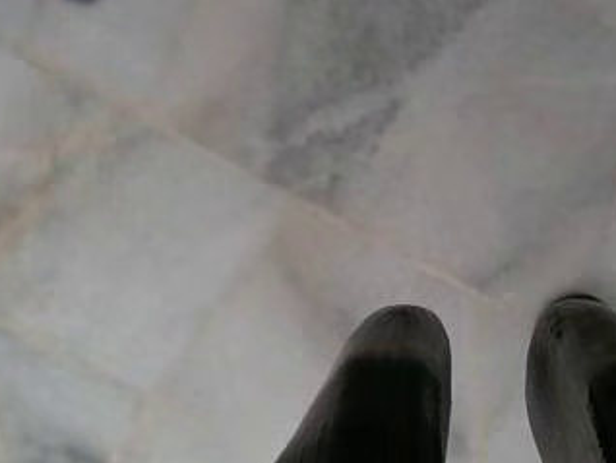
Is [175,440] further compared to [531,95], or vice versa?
[175,440]

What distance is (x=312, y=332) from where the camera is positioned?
71.5 centimetres

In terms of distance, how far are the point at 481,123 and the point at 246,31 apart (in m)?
0.238

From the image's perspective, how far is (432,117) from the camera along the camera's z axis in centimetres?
69.0

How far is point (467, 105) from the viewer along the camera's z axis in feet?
2.234

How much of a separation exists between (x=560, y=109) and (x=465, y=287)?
0.573ft

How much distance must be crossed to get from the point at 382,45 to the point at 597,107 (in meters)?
0.200

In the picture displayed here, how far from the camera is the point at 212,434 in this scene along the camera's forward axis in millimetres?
743

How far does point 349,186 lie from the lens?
28.02 inches

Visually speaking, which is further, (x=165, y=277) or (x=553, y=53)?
(x=165, y=277)

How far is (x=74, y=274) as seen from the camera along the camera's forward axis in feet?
2.626

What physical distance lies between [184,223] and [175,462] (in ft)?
0.739

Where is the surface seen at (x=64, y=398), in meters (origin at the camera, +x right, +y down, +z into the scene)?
(-0.234, 0.163, 0.797)

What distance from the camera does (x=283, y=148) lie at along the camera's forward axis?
0.734 metres

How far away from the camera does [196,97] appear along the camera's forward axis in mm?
768

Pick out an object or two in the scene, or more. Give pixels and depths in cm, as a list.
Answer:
- tiled floor (386,66): 70.8 cm

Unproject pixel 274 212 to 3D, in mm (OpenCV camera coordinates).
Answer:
(-29, -17, 734)
